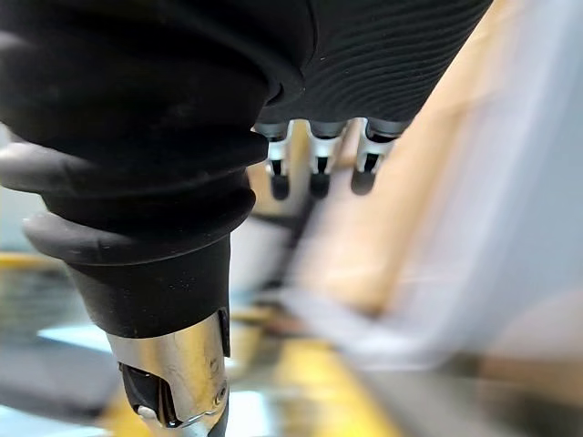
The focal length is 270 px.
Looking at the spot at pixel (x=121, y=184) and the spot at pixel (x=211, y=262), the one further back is the spot at pixel (x=211, y=262).
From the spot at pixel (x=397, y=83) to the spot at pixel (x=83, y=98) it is 7.6 cm.
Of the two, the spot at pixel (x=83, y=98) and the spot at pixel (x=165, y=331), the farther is the spot at pixel (x=165, y=331).
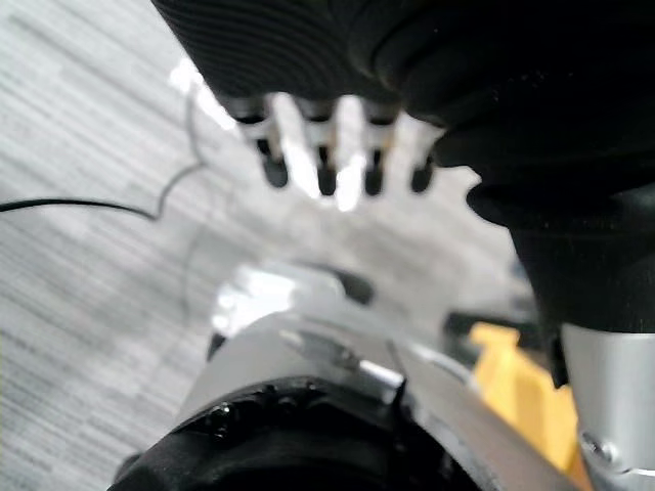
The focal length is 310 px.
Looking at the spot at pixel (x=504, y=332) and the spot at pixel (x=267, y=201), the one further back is the spot at pixel (x=267, y=201).
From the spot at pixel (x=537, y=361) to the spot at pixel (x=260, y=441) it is 42.7 cm.
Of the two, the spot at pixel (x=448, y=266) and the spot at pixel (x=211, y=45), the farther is the spot at pixel (x=448, y=266).
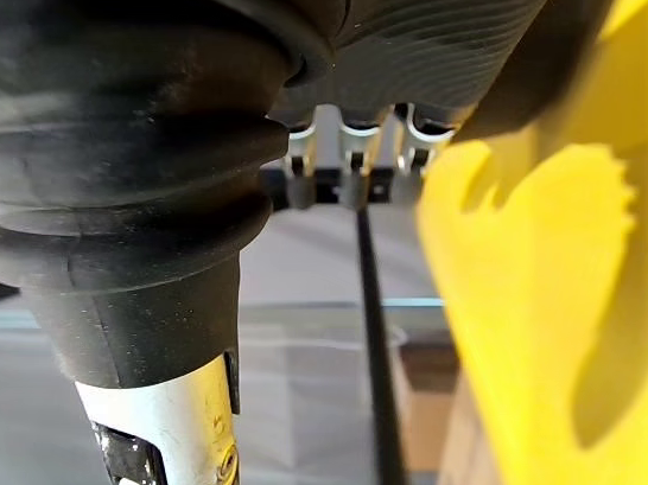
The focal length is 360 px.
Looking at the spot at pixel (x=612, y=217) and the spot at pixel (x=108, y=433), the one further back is the spot at pixel (x=612, y=217).
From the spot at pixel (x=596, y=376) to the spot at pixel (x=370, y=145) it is 11.5 cm.
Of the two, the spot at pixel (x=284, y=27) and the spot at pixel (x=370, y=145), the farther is the spot at pixel (x=370, y=145).
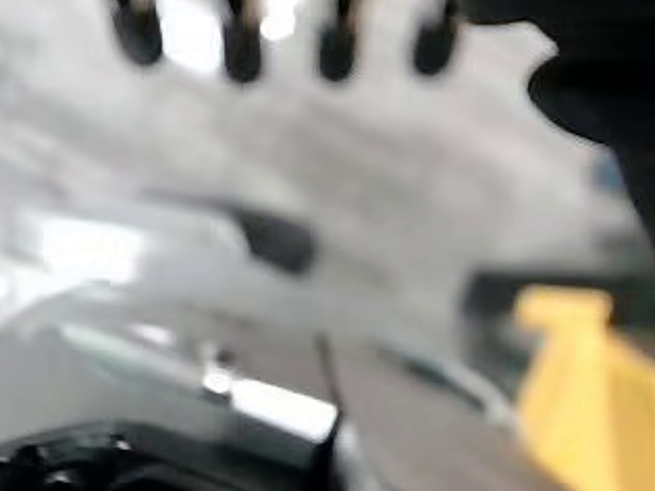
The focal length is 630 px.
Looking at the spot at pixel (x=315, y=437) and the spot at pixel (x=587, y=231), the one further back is the spot at pixel (x=587, y=231).
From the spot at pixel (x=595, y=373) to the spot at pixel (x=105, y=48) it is 44.8 cm.
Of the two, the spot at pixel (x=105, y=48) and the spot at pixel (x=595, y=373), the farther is the spot at pixel (x=105, y=48).
